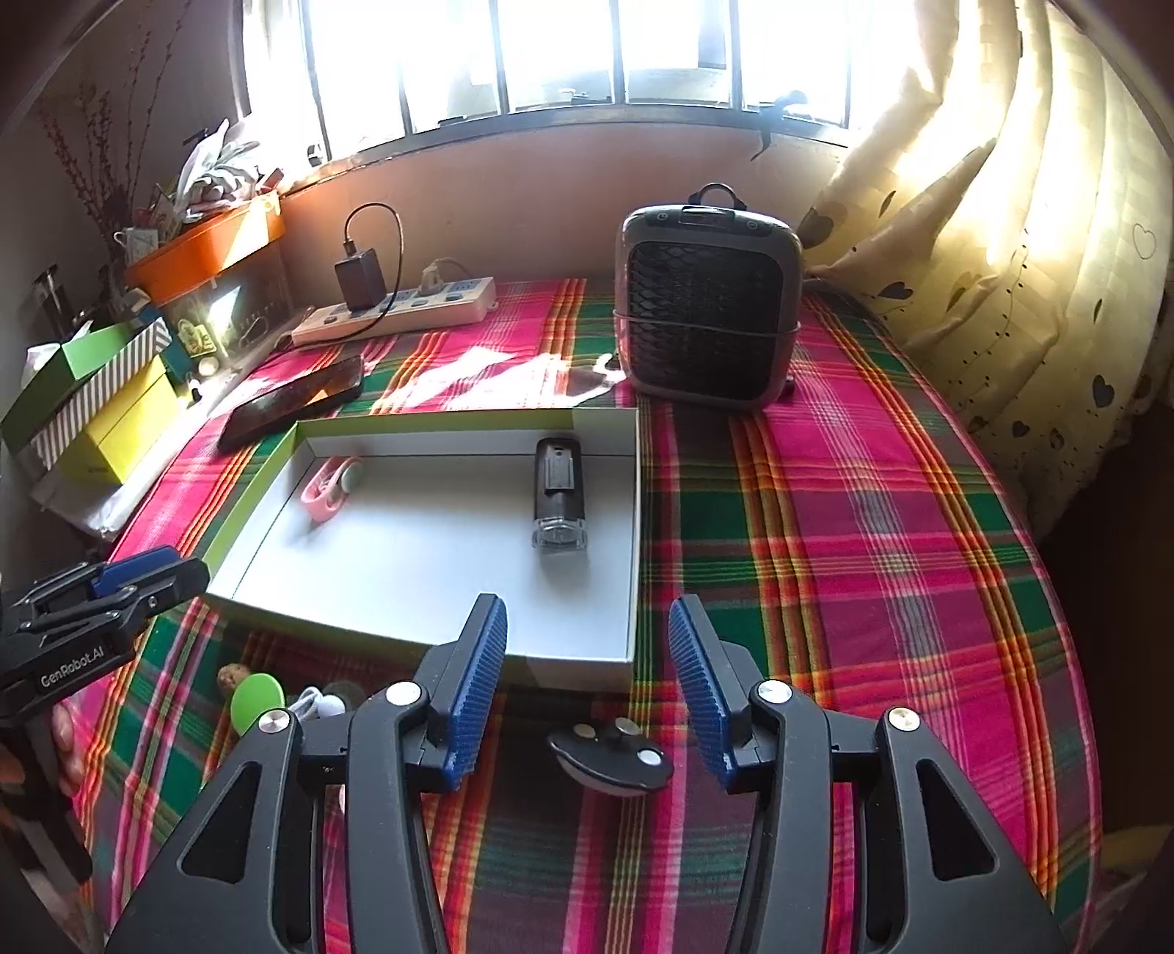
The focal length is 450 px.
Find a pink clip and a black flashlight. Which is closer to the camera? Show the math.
Pink clip: at (327, 489), depth ≈ 24.8 cm
Black flashlight: at (560, 500), depth ≈ 22.1 cm
Comparison: 22.1 < 24.8
Closer: black flashlight
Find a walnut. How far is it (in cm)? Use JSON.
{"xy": [233, 676], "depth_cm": 15.2}
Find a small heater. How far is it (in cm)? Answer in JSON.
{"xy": [709, 301], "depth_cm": 24.3}
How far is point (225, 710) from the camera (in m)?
0.165
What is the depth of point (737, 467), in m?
0.260
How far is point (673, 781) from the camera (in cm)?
14.6
